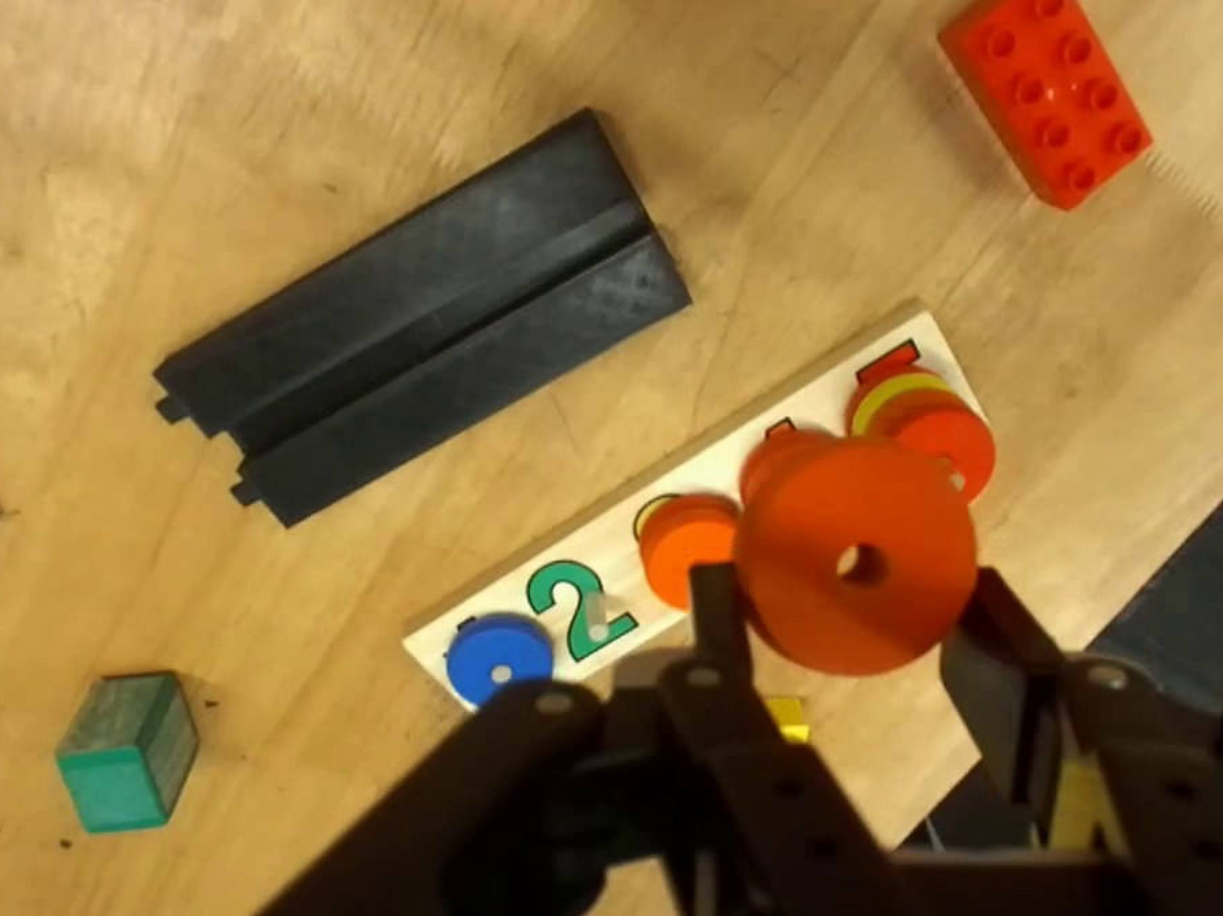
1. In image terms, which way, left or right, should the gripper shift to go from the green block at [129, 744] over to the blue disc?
Right.
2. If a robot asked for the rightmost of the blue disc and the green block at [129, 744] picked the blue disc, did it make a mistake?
No.
